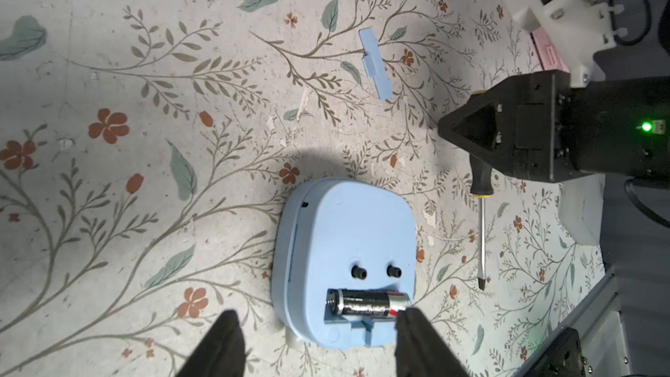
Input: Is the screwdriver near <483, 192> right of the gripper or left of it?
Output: right
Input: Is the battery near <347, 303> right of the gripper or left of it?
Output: right
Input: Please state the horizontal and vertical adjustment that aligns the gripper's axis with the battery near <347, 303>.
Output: right by 18 millimeters, then down by 68 millimeters
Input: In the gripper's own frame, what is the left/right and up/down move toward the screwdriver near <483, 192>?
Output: right by 150 millimeters, then down by 82 millimeters
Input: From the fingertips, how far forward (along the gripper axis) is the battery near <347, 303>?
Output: 60 millimeters
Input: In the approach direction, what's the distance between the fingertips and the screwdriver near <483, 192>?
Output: 178 millimeters
